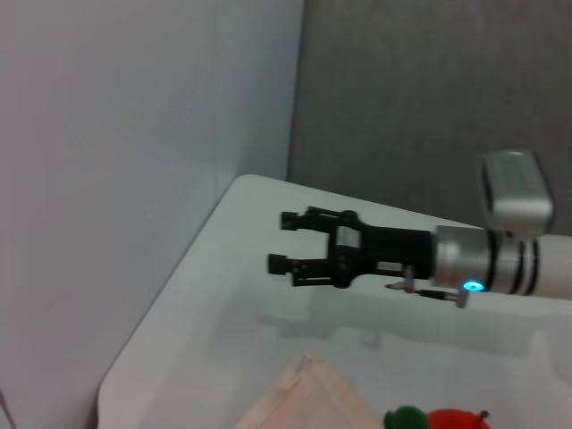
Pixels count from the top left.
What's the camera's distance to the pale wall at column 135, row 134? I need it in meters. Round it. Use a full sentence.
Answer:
Looking through the camera, the pale wall at column 135, row 134 is about 0.47 m away.
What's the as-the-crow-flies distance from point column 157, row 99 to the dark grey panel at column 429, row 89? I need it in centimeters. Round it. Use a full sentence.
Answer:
The distance of point column 157, row 99 from the dark grey panel at column 429, row 89 is about 63 cm.
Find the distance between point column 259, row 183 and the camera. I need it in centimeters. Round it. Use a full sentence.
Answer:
From the lens, point column 259, row 183 is about 78 cm away.
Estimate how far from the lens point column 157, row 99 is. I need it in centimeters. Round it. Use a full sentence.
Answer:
Point column 157, row 99 has a depth from the camera of 49 cm.
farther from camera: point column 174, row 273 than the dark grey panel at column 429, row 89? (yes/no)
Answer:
no
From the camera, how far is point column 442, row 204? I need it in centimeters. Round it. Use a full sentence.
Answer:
From the viewpoint of this photo, point column 442, row 204 is 113 cm away.
